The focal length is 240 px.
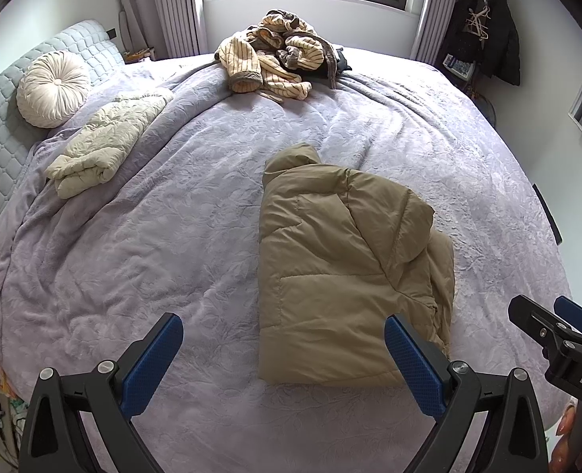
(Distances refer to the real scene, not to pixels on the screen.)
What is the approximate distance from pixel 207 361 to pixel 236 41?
3.384ft

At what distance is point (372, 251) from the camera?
30.5 centimetres

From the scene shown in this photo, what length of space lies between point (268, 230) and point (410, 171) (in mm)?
430

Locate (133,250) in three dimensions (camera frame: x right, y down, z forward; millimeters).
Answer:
(-323, 27, 430)

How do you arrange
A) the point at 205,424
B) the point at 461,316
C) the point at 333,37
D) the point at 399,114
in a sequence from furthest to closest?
the point at 333,37
the point at 399,114
the point at 461,316
the point at 205,424

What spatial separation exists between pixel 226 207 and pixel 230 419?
392 mm

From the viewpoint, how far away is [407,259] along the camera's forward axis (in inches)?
11.83

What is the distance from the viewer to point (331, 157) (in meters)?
0.56

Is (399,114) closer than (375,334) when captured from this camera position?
No

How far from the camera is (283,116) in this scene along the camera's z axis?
66.4cm

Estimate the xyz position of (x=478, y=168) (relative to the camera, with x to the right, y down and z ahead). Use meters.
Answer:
(0.601, -0.223, 0.598)

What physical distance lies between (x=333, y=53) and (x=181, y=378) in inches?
41.66

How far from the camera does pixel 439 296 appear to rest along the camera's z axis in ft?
1.03

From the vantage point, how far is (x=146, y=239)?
1.462 ft

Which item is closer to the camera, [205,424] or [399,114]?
[205,424]

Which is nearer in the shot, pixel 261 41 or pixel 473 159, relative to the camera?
pixel 473 159

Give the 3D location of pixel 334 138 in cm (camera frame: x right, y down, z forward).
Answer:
(11.5, -25.4, 59.7)

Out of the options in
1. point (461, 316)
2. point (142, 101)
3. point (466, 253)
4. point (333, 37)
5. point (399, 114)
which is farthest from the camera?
point (333, 37)

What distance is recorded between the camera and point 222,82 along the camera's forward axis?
2.308 ft

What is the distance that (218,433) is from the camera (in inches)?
10.44

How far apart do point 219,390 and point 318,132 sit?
62.6 centimetres

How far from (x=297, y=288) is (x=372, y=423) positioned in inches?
9.64

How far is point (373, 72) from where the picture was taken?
0.88 meters
